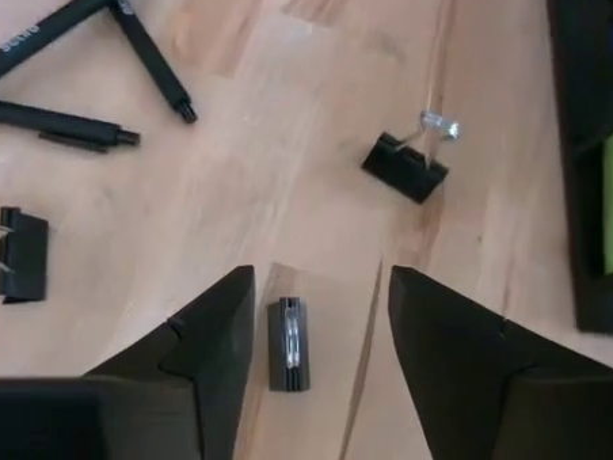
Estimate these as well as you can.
(1) gripper has to go right for the pens at 4,67? True or false?
Solution: false
(2) gripper has to go right for the binder clips at 402,166? True or false?
Solution: true
(3) On the wrist camera, does the arm need to shift up or down to be pointed dead at the pens at 4,67?
Solution: up
(4) Distance from the jaw tips to the pens at 4,67 along the approach axis in meters? Roughly is fine.
Solution: 0.10 m
